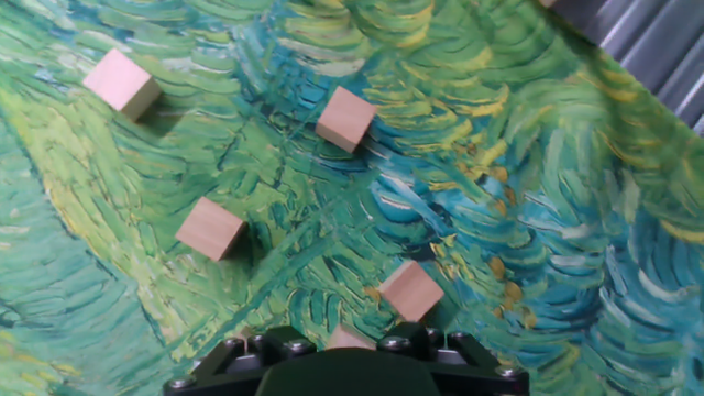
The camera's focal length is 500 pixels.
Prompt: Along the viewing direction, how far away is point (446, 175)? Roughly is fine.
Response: 0.36 m.

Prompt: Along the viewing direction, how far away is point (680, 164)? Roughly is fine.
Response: 0.38 m.

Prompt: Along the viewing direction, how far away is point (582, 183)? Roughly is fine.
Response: 0.37 m.

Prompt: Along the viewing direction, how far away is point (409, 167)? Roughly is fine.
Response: 0.36 m.

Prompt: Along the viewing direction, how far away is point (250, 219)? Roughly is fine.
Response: 0.34 m.

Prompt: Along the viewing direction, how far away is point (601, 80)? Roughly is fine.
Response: 0.38 m.

